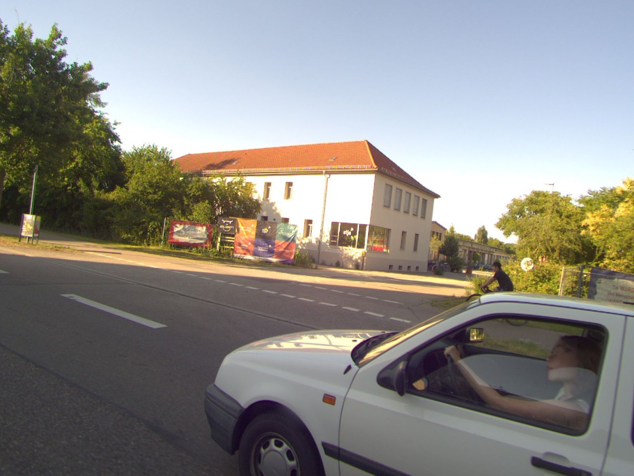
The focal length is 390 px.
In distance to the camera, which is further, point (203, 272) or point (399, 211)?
point (399, 211)

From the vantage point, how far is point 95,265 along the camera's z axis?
13494 mm

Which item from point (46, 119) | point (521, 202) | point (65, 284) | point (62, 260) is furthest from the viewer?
point (521, 202)

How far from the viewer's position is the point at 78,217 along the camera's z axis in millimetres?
30174

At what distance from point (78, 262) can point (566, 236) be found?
25.6 m

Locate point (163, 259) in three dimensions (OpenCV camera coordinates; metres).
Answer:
(-7.38, 0.98, 19.02)

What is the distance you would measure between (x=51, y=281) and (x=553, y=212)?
79.2 feet

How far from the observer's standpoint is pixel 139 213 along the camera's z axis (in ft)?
92.0

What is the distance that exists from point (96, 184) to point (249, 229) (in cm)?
1380

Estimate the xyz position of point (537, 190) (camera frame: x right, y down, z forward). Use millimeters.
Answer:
(14950, -3053, 26177)

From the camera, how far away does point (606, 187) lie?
24.7m

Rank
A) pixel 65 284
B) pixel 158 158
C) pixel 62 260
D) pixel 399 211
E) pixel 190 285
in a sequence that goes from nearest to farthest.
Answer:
pixel 65 284 < pixel 190 285 < pixel 62 260 < pixel 158 158 < pixel 399 211

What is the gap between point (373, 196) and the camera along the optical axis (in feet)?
109

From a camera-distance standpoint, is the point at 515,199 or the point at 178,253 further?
the point at 515,199

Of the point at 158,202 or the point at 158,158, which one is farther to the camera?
the point at 158,158

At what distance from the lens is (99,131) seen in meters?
34.7

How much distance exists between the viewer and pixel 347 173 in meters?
35.0

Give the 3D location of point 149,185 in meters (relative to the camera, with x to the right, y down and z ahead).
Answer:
(-11.63, -3.48, 27.59)

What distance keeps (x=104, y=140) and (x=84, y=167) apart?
119 inches

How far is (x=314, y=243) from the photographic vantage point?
120 ft

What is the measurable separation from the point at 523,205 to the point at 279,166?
988 inches

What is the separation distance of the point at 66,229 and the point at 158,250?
11.4m

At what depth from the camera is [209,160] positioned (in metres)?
55.1
